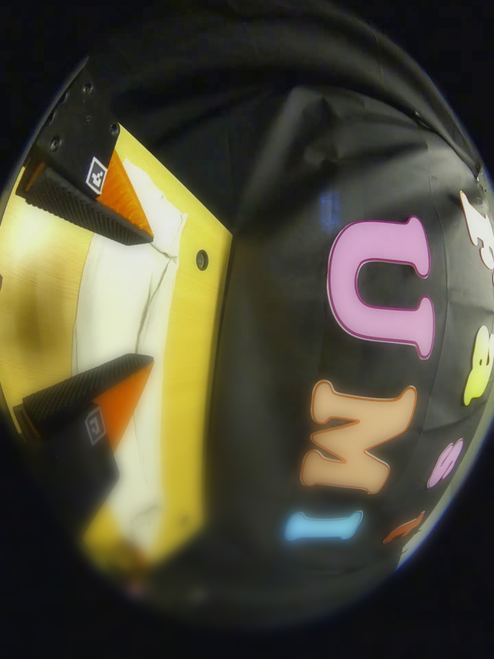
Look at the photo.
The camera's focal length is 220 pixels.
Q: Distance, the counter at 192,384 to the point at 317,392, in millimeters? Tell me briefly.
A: roughly 248 millimeters
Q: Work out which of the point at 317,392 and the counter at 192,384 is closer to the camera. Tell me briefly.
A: The nearer one is the point at 317,392.
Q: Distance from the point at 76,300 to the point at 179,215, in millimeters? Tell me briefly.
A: They're about 228 millimeters apart.
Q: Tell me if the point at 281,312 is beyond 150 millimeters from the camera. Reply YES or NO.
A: YES
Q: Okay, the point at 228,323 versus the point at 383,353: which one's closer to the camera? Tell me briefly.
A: The point at 383,353, I think.
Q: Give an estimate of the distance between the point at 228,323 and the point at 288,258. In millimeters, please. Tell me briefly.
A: 177 millimeters
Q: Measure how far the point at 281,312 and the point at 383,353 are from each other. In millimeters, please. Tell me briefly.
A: roughly 199 millimeters
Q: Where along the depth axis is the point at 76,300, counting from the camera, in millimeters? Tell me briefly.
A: About 192 millimeters from the camera.
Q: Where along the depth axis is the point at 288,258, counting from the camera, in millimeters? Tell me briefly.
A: Estimated at 361 millimeters.
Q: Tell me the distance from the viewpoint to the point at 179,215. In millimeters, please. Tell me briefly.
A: About 312 millimeters from the camera.
